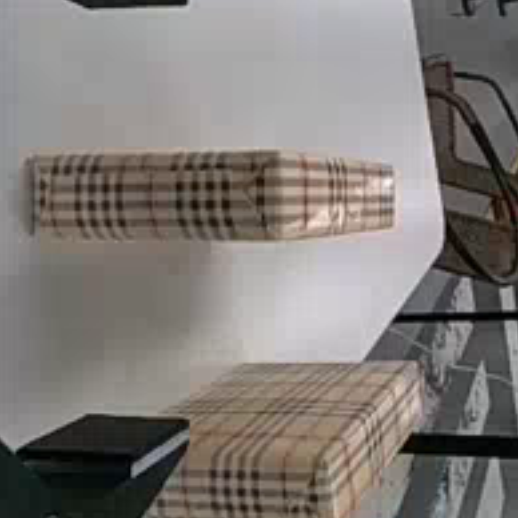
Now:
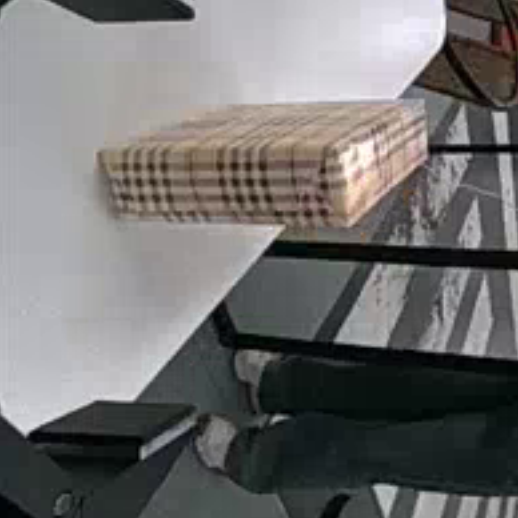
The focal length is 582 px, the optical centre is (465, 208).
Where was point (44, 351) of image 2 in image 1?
out of view
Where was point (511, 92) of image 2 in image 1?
[512, 265]
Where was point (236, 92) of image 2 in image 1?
[237, 351]
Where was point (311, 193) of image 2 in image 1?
[300, 505]
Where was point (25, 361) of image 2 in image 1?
out of view
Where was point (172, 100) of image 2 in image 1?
[174, 377]
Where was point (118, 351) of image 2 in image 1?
out of view
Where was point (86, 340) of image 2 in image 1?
out of view
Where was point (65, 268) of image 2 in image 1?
out of view
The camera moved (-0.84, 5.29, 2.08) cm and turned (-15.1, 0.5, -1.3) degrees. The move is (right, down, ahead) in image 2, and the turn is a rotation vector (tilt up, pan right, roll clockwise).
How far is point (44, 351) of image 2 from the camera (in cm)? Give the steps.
In image 1: out of view, so can't triangulate
Depth by eye ~ 20.8 cm
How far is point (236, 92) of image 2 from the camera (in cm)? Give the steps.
In image 1: (237, 351)
Lens distortion: small
Without the rotation = (237, 351) rotated by (15.1, -0.5, 1.3) degrees = (236, 190)
Parallax in y = 190 - 92 = 98 px
Pixels from centre = 190 - 208 = -18 px
Depth = (focal length * move down - pixels from centre * move ahead) / parallax = (582 * 5.29 - (-18) * 2.08) / 98 = (3078.78 - (-37.44)) / 98 = 3116.22 / 98 = 31.8 cm
